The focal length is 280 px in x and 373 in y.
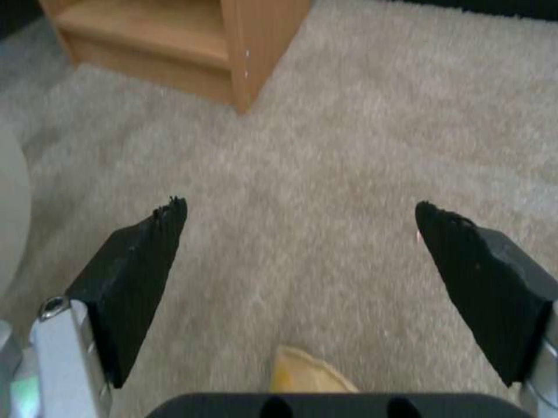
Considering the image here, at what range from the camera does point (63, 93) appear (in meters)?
0.543

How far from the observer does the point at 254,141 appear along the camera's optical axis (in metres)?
0.447

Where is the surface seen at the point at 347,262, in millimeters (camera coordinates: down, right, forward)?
(47, 78, 330)

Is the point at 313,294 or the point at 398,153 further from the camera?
the point at 398,153

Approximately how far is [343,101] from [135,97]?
1.245 ft

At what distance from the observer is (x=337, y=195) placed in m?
0.383

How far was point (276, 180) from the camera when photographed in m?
0.403

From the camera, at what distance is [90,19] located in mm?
526

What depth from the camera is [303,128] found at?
1.508ft

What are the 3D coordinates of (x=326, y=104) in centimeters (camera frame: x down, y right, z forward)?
(-13.4, 8.0, 48.8)

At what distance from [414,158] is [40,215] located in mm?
530

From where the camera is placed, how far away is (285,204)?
14.98 inches

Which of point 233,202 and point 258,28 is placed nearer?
point 233,202

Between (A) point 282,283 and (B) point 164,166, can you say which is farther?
(B) point 164,166

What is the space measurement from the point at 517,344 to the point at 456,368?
229 mm

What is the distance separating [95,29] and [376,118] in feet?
1.668

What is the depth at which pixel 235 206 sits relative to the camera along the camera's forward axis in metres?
0.382
